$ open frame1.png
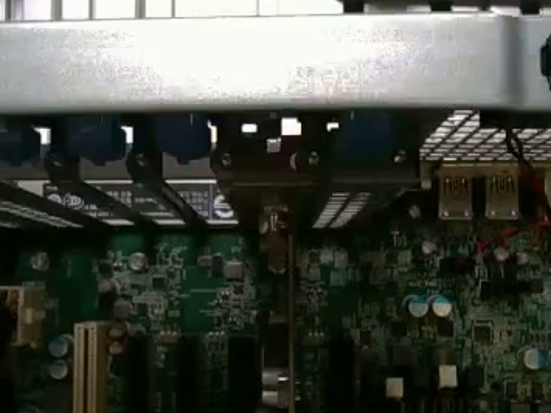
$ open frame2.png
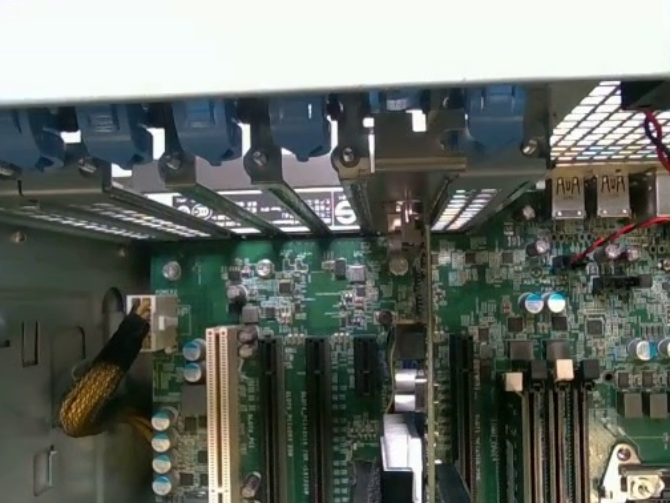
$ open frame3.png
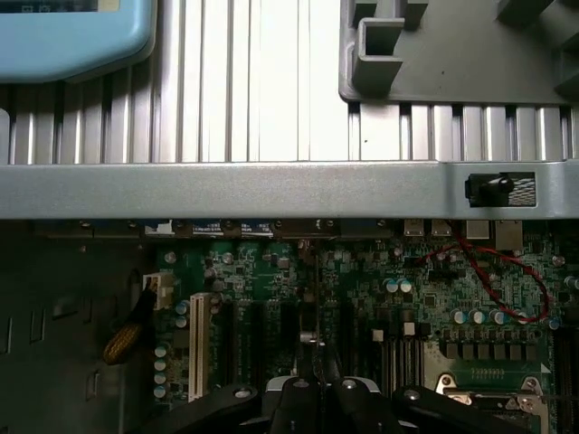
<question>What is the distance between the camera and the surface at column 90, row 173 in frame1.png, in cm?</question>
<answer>around 15.1 cm</answer>
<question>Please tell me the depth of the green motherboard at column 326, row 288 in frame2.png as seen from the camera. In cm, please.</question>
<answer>around 22.9 cm</answer>
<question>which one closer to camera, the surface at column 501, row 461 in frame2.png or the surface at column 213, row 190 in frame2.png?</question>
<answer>the surface at column 213, row 190 in frame2.png</answer>
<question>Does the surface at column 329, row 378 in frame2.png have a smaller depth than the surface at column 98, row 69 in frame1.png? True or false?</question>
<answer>false</answer>
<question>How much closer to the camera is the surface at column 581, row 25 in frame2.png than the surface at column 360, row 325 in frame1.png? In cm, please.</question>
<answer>17.4 cm</answer>
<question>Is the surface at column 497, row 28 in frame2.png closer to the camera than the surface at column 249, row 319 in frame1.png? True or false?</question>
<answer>true</answer>
